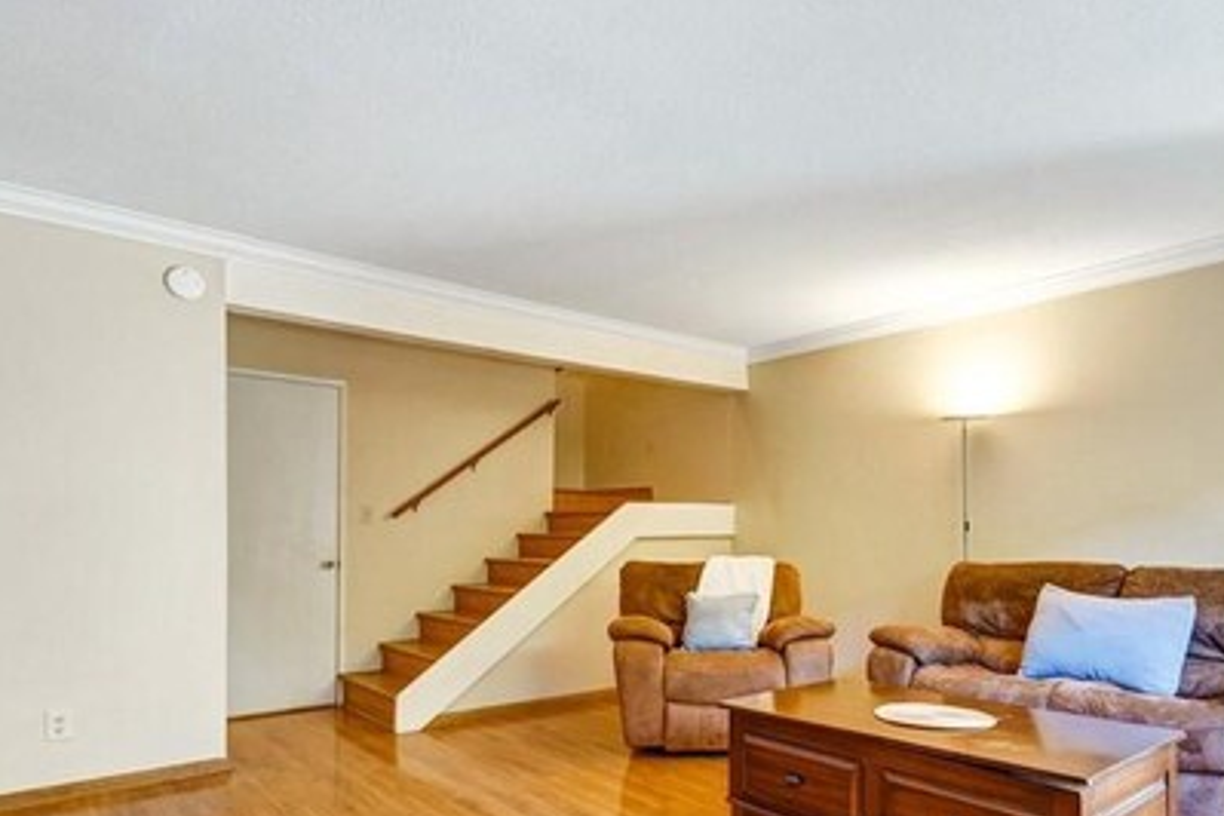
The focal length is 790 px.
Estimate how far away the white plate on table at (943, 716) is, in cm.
250.8
